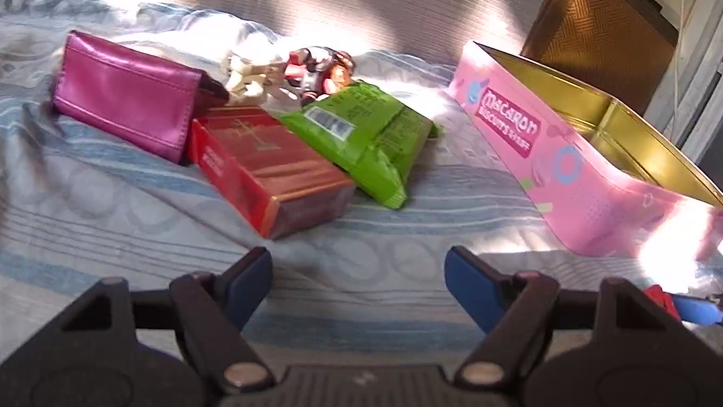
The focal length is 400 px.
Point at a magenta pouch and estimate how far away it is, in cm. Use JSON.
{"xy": [131, 95], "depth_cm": 18.4}
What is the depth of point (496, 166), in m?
0.330
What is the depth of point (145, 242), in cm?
14.7
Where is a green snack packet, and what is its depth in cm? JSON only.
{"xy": [366, 136], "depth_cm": 24.1}
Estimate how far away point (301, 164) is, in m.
0.198
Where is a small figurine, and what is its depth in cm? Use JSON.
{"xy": [320, 68], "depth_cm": 28.6}
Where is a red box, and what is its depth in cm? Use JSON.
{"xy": [269, 173], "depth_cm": 17.9}
